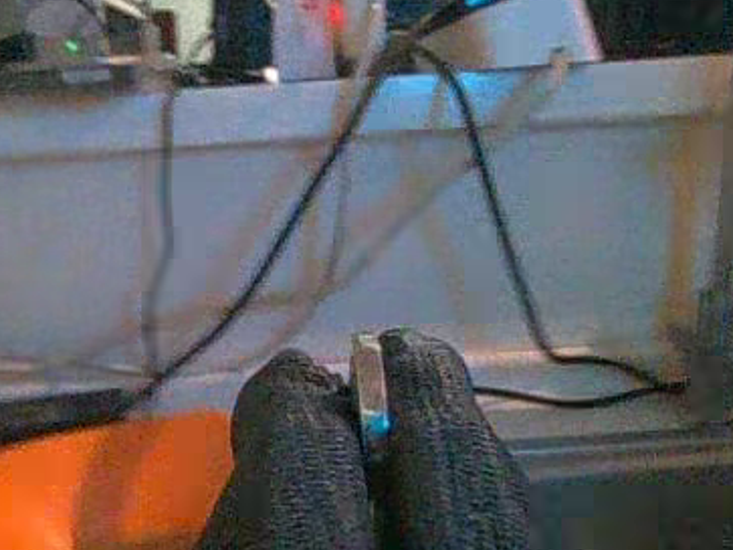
> Which one is closer to the lens, point [269, 387] or point [180, 75], in this image?
point [269, 387]
> Which one is closer to the lens, point [421, 548] or point [647, 247], in this image?
point [421, 548]
> Along the viewing direction, how far away is point [574, 100]? [metres] Number only.
0.533
> Distance from point [269, 387] to point [574, 100]? [metres] Number only.
0.485
> Where along the depth axis is point [388, 75], counting from the camera? [metres] Number only.
0.522
> What's the camera's distance to point [727, 478]? [metres] Number only.
0.537
> how far away is point [180, 75] from point [647, 247]
[metres] Number only.
0.336
> How much distance lies between point [388, 75] and point [727, 478], point to point? [metres] Number only.
0.336
